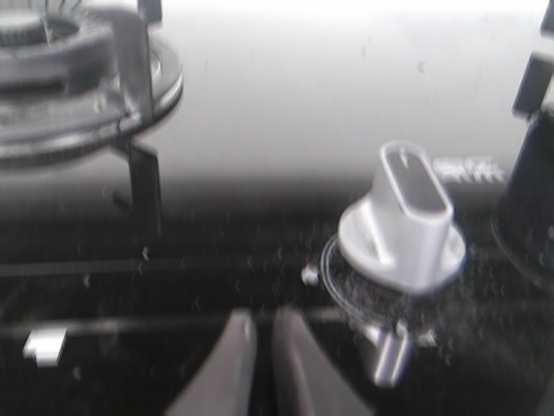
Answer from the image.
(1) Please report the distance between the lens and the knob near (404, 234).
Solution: The knob near (404, 234) sits about 169 mm away.
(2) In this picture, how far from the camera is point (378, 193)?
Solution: Maybe 188 mm.
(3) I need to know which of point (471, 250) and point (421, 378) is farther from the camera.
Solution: My answer is point (471, 250).
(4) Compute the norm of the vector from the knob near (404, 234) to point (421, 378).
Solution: ~43 mm
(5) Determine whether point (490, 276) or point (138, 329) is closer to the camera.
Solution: Point (138, 329) is closer to the camera.
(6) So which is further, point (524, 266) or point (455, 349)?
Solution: The more distant is point (524, 266).
